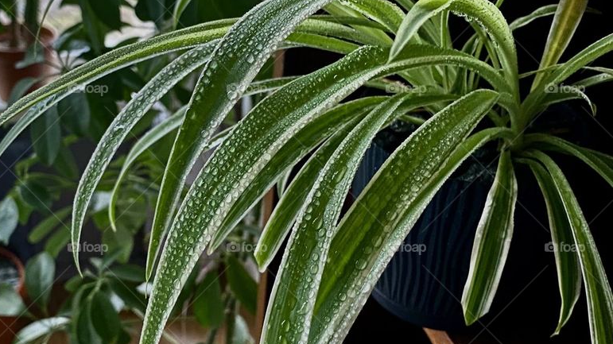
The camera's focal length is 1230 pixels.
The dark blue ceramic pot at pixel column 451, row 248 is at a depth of 89 cm.
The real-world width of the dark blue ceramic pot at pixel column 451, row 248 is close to 14 cm.
